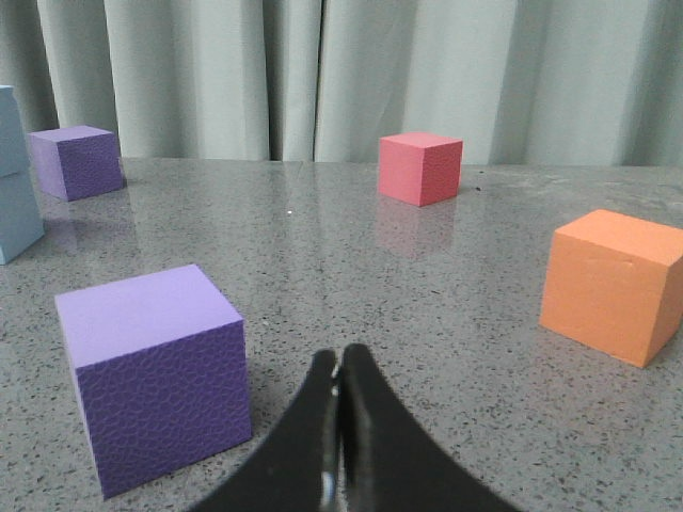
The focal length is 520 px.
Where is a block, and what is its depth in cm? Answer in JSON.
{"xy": [155, 340], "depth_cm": 19.4}
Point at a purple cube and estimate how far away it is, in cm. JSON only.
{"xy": [77, 165], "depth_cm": 51.8}
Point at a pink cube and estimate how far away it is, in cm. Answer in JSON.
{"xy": [418, 162], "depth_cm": 51.0}
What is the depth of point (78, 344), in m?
0.19
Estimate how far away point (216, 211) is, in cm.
50.3
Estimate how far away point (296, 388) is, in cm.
26.3
